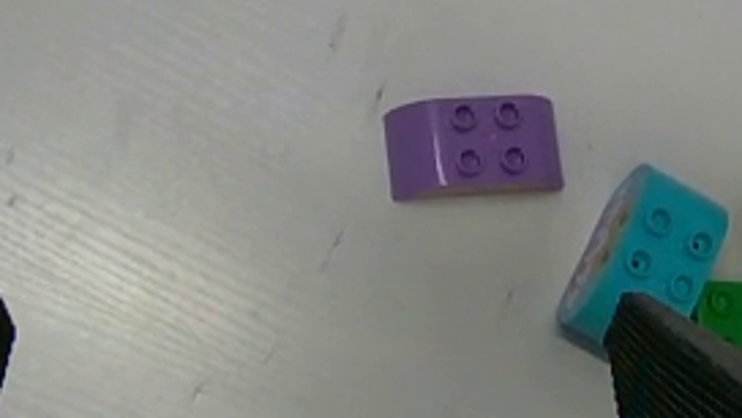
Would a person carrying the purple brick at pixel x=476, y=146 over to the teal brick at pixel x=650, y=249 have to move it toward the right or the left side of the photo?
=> right
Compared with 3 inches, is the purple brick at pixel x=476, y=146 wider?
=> no
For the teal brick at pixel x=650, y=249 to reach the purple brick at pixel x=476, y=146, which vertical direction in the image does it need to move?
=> up
